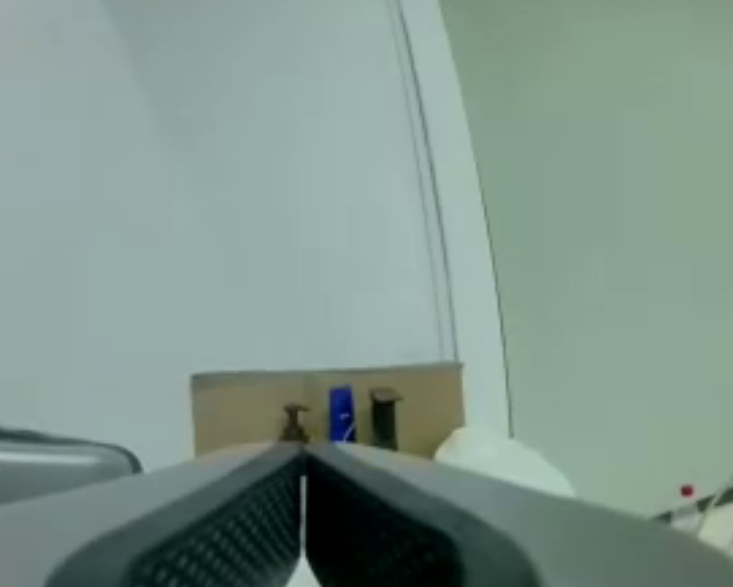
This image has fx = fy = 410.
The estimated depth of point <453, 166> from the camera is 33.5in.
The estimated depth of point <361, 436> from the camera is 32.7in.
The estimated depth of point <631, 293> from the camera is 38.6in.
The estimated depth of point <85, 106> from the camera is 38.6in.
